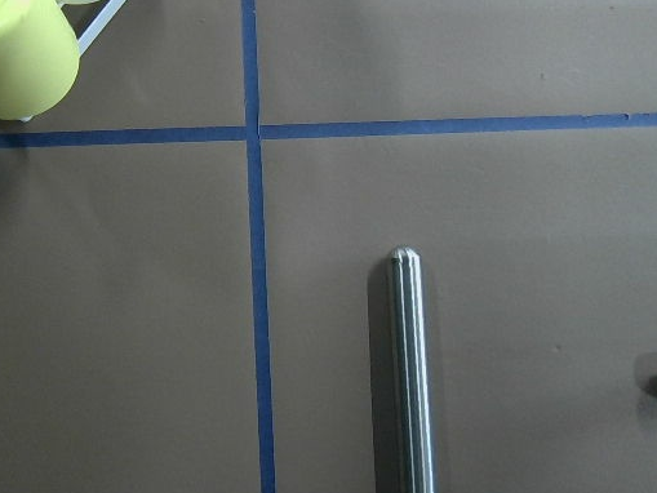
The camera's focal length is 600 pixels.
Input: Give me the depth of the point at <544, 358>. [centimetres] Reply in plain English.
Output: Maybe 42.1 centimetres.
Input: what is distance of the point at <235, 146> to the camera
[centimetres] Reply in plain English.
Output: Approximately 41.0 centimetres.
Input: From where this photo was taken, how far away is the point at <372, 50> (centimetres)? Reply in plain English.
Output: 41.8 centimetres.
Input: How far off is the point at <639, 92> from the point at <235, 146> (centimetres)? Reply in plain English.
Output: Estimated: 28.9 centimetres.
